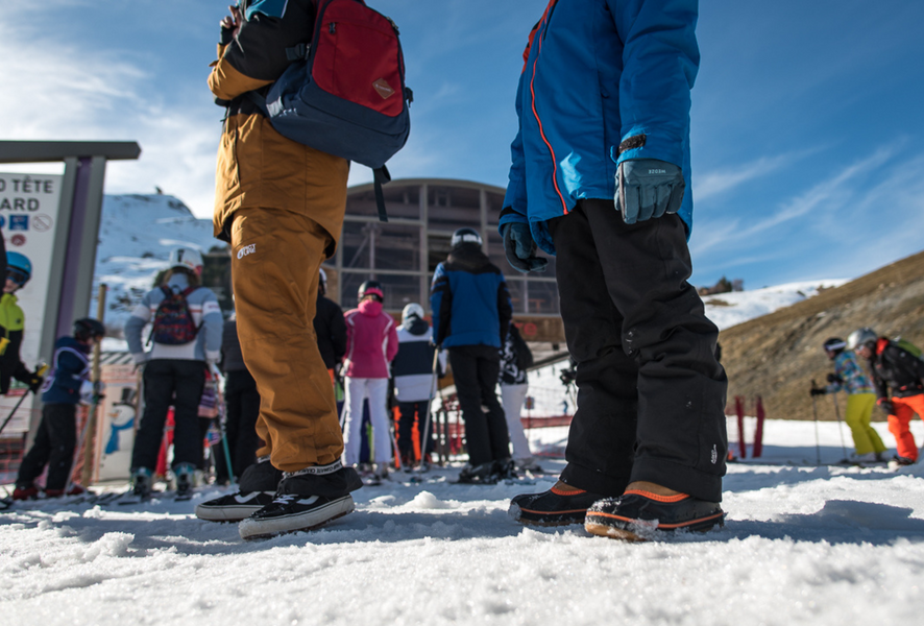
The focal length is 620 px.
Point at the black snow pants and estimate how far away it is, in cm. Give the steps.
Location: (637, 356)
Edges: (606, 201), (664, 485)
Size in pixels = √((664 - 606)² + (485 - 201)²) = 290 px
Physical size ≈ 74.8 cm
Depth = focal length · physical size / size in pixels = 620 · 74.8 / 290 = 159.9 cm
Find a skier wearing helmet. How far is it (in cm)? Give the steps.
Location: (473, 350)
Edges: (461, 229), (488, 481)
Size in pixels = √((488 - 461)² + (481 - 229)²) = 253 px
Physical size ≈ 167.2 cm
Depth = focal length · physical size / size in pixels = 620 · 167.2 / 253 = 409.7 cm
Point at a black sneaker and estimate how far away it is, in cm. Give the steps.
Location: (650, 515)
Edges: (584, 520), (724, 512)
Size in pixels = √((724 - 584)² + (520 - 512)²) = 140 px
Physical size ≈ 32.0 cm
Depth = focal length · physical size / size in pixels = 620 · 32.0 / 140 = 141.7 cm
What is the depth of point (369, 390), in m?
4.83
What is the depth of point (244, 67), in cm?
200.5
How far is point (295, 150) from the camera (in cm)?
204.3
